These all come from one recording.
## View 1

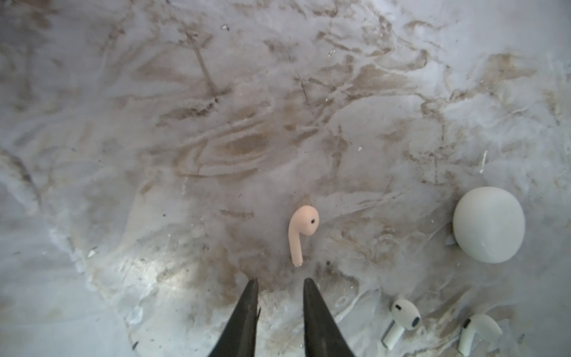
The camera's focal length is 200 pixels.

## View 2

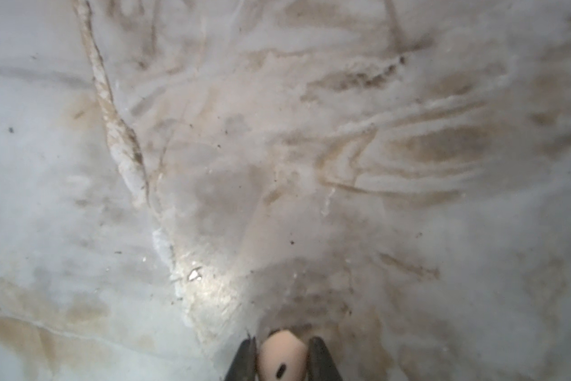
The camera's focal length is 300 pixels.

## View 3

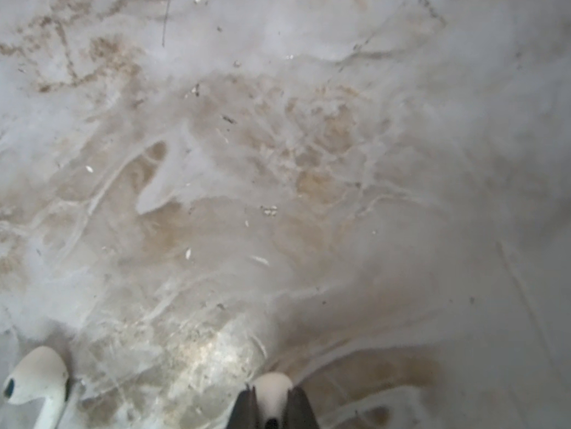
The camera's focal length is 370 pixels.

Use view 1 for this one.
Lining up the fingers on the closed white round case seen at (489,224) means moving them 141 millimeters right and 1 millimeter up.
